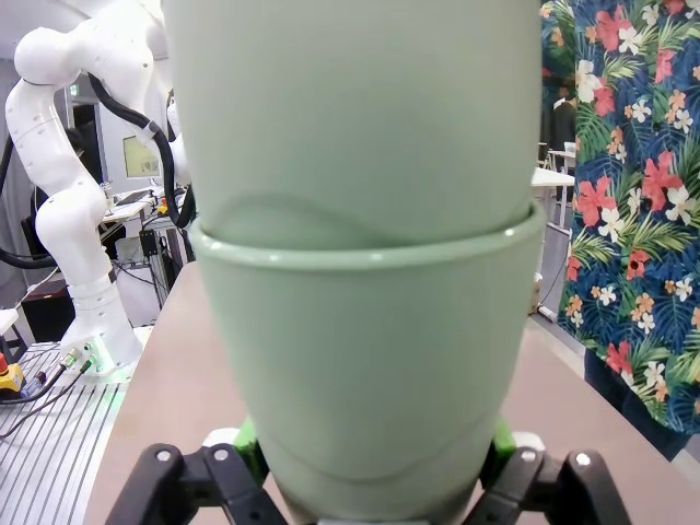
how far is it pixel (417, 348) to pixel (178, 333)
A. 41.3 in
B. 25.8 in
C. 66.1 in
B
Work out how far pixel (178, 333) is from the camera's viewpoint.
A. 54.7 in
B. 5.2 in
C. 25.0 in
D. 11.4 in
C
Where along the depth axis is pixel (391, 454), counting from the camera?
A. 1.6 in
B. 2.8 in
B
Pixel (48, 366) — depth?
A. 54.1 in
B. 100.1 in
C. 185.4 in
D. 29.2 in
D
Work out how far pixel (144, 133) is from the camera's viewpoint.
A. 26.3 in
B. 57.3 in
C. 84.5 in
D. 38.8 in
A
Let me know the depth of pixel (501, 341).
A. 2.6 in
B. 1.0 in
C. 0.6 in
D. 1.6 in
A
